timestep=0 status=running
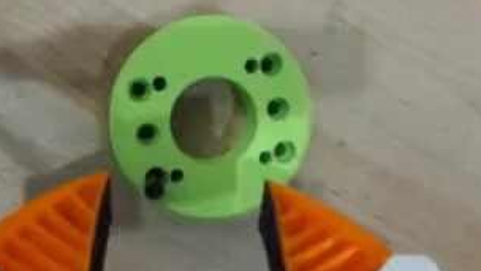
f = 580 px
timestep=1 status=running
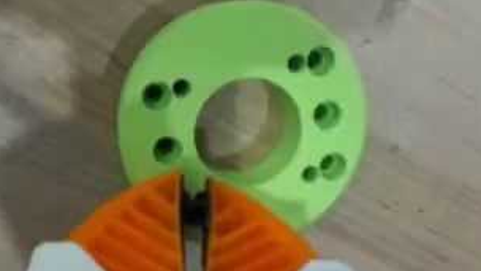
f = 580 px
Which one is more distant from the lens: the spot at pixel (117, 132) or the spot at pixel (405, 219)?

the spot at pixel (405, 219)

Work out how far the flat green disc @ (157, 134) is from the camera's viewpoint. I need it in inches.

around 7.7 inches

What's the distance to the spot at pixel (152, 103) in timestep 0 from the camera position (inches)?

around 9.5 inches

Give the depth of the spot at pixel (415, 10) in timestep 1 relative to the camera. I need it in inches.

around 9.1 inches

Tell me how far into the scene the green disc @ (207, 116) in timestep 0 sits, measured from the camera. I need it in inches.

around 10.5 inches

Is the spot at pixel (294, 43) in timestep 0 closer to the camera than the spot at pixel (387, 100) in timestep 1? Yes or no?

no

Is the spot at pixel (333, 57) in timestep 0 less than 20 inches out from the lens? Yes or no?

yes

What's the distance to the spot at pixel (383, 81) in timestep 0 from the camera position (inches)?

around 11.3 inches

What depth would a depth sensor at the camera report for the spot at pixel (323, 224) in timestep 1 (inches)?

around 9.4 inches

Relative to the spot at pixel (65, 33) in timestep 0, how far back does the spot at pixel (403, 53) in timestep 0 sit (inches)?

around 1.5 inches

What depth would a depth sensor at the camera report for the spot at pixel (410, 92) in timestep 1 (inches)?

around 9.3 inches

